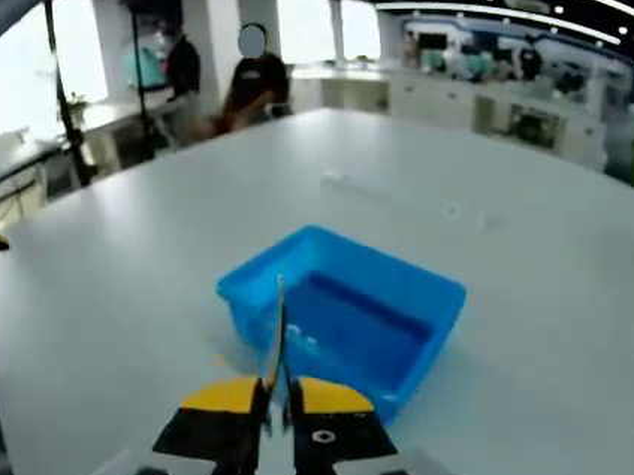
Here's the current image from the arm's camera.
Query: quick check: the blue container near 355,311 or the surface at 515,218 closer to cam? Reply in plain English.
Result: The blue container near 355,311 is the nearer one.
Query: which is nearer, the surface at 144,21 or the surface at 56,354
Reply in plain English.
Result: Pretty sure it's the surface at 56,354.
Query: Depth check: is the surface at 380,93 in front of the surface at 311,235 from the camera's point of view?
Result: no
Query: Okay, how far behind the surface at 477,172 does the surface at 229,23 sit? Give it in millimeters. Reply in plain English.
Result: The surface at 229,23 sits 2236mm further back.
